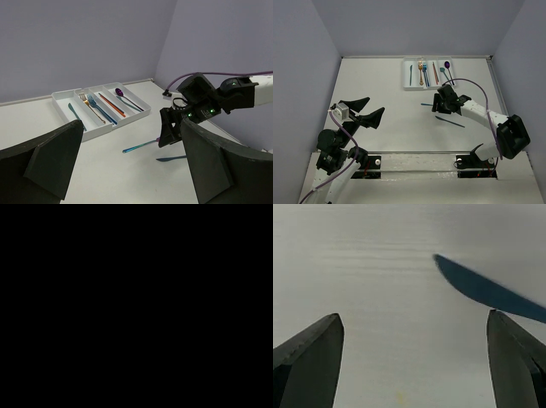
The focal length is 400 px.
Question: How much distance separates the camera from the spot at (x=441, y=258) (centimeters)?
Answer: Roughly 20.7cm

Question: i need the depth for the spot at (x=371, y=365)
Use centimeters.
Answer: Roughly 25.0cm

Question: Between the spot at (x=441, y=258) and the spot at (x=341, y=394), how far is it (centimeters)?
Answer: Roughly 11.8cm

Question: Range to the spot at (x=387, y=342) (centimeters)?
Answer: Roughly 23.9cm

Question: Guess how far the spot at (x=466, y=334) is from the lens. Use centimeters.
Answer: Roughly 22.2cm

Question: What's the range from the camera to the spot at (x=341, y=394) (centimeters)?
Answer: Roughly 26.7cm

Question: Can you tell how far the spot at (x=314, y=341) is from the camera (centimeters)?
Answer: Roughly 11.6cm

